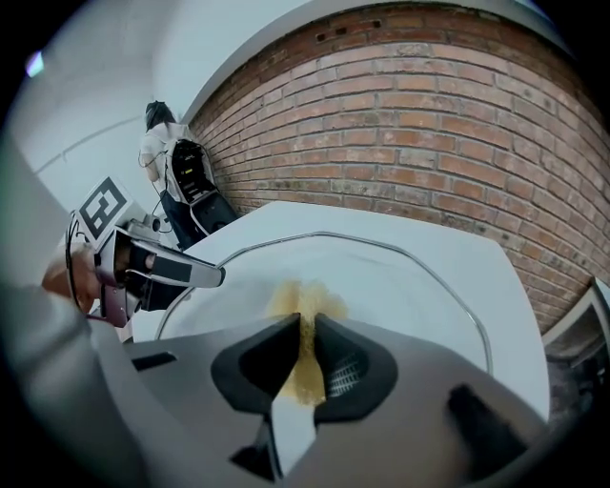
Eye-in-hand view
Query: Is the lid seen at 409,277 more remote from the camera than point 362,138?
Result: No
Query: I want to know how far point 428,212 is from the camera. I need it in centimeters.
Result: 40.1 centimeters
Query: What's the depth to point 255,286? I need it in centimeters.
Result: 24.1 centimeters
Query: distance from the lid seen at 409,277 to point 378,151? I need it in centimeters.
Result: 41.7 centimeters
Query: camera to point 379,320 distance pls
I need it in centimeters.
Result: 16.7 centimeters
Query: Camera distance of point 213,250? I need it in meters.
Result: 0.352 meters
